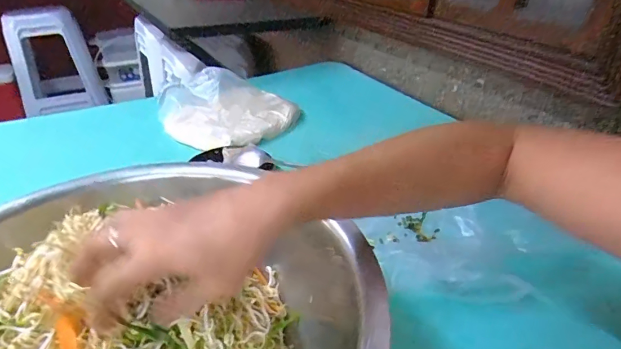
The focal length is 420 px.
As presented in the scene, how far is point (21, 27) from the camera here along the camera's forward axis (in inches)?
83.72

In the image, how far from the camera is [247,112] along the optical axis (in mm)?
760

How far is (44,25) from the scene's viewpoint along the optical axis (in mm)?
2171

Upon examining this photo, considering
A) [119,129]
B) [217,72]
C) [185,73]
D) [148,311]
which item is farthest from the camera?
[185,73]

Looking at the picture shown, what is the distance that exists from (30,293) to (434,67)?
2.375 ft

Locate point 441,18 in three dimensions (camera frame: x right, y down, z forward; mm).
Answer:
(216, -258, 689)

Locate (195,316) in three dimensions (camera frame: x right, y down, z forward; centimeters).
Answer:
(-8.7, 10.8, 31.6)

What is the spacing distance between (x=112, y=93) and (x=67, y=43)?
387 millimetres

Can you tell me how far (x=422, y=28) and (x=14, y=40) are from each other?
7.435ft

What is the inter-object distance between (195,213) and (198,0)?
3.769ft

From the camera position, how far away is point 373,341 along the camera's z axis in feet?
0.816

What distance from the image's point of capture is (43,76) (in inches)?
92.97

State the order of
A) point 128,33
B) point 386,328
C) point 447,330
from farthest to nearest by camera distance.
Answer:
1. point 128,33
2. point 447,330
3. point 386,328

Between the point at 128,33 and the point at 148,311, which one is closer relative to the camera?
the point at 148,311

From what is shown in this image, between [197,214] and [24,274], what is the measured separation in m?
0.152

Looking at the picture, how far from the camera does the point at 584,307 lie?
1.310ft

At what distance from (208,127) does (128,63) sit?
1852mm

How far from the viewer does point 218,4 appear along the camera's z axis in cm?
122.2

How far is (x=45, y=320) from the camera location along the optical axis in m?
0.296

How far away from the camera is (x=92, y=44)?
2534mm

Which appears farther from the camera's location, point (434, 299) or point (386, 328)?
point (434, 299)

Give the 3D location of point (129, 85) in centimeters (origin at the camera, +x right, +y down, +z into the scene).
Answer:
(-109.7, -54.2, 253.7)
